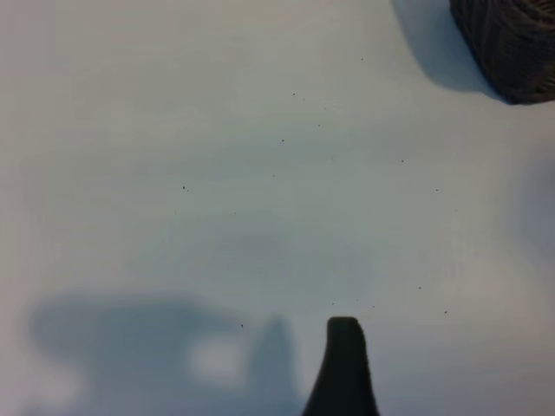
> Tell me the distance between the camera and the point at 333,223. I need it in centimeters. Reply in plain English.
It's 27 cm away.
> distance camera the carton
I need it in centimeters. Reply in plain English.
This image doesn't seem to have a carton in it.
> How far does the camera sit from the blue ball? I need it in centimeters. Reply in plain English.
I can't spot any blue ball.
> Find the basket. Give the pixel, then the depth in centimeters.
512,44, 27 cm
